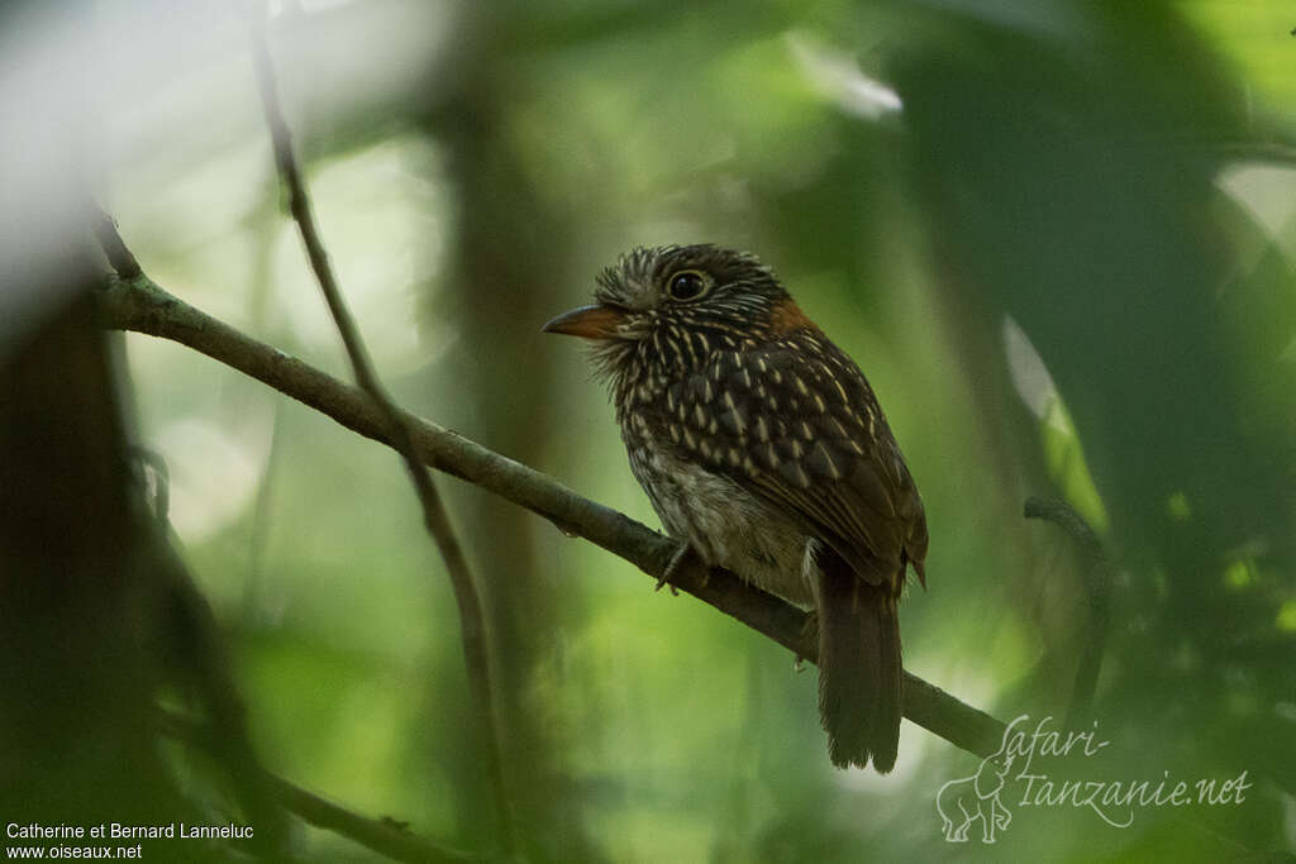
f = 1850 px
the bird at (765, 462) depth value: 49.5 centimeters
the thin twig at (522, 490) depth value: 42.6 centimeters
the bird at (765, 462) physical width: 6.6 centimeters
